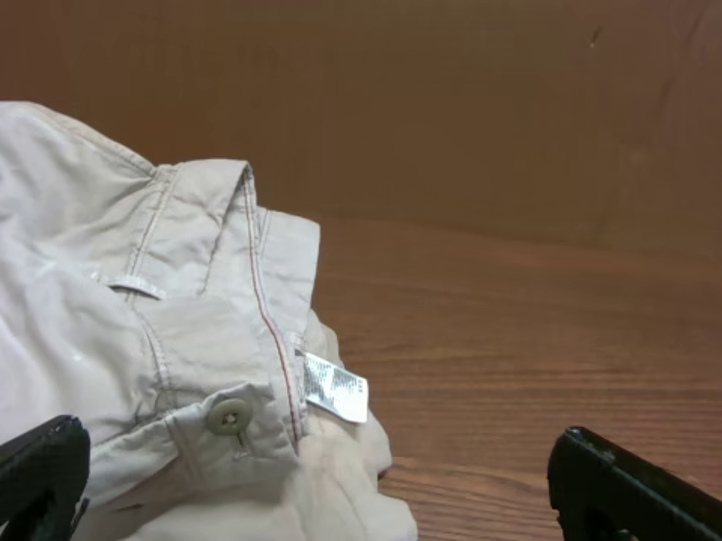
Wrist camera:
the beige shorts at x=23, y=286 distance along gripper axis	108 mm
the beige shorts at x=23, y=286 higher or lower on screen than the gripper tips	higher
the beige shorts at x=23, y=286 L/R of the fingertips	left
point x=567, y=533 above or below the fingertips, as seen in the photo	below
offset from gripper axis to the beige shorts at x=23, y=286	left: 125 mm, down: 22 mm
